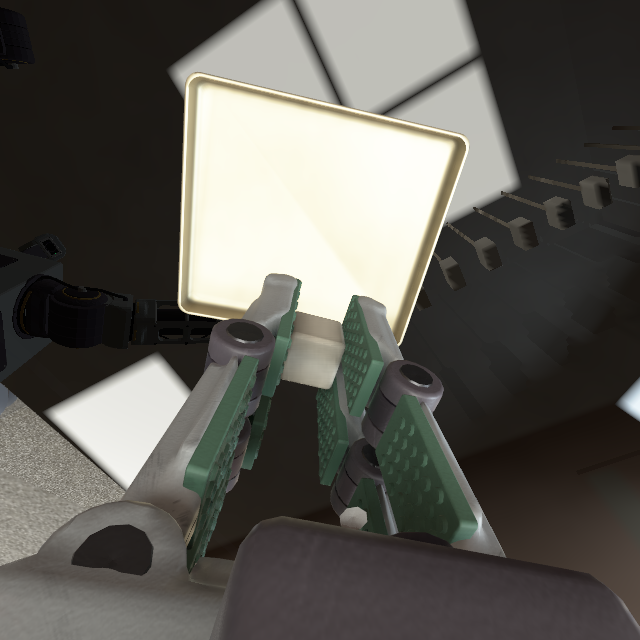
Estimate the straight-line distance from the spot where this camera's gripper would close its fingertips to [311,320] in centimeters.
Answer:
1.7

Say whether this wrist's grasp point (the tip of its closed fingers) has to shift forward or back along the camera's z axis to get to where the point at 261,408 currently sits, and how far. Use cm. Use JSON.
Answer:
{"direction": "back", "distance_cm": 1.9}

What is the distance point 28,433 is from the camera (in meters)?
1.38

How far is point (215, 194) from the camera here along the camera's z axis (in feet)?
0.98

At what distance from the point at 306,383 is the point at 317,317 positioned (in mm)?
25

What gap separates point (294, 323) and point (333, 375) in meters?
0.02

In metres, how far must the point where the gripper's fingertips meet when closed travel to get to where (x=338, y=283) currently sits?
0.21

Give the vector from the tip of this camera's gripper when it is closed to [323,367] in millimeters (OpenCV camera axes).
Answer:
(5, 0, -3)

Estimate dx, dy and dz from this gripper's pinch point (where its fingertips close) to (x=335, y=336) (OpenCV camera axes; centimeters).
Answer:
(1.0, -1.1, -0.2)

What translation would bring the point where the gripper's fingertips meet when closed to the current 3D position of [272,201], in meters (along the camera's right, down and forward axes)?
(-0.034, -0.112, 0.167)

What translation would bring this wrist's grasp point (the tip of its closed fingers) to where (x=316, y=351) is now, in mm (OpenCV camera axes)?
(3, -6, -6)

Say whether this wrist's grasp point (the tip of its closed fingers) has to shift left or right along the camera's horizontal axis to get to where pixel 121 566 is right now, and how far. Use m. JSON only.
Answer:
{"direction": "left", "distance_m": 0.018}

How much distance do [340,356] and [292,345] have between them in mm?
17

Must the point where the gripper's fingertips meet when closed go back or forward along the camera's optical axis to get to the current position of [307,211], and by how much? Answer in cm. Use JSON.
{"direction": "forward", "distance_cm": 17.0}

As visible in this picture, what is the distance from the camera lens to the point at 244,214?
30.6 cm

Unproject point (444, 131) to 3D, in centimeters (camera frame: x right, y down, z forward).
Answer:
(8.7, -13.1, 26.1)

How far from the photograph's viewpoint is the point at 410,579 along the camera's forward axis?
26 mm

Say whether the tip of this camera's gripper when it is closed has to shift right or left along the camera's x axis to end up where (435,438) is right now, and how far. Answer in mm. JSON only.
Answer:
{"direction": "right", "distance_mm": 29}

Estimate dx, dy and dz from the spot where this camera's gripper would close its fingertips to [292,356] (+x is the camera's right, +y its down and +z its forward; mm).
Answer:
(-5, -4, -5)

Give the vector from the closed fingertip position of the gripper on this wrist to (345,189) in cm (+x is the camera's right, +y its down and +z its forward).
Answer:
(2.4, -12.0, 16.3)
